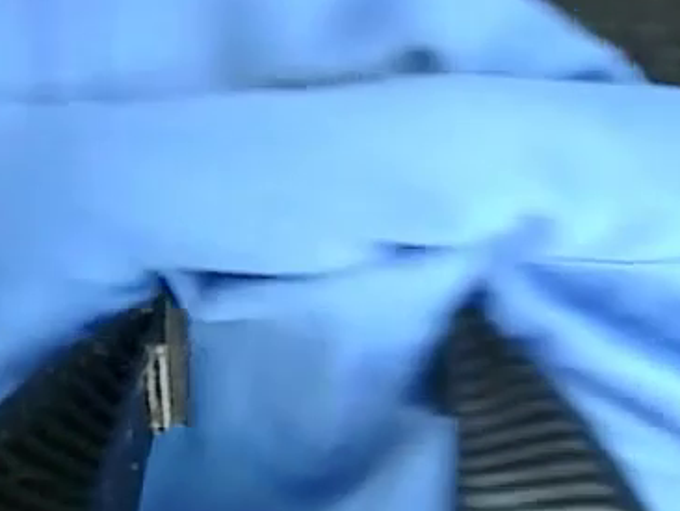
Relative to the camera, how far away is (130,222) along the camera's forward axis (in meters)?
0.109

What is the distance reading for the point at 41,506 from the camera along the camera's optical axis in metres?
0.088

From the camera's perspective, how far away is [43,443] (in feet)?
0.312

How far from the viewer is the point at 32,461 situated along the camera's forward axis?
3.64 inches

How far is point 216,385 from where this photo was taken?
0.122 metres

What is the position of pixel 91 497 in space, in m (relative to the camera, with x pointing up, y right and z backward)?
(-0.026, -0.027, -0.091)

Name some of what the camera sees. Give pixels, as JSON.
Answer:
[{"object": "blue shirt", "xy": [296, 145]}]

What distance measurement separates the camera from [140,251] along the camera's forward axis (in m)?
0.112

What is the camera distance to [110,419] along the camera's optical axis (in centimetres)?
10.1

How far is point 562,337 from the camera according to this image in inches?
4.71
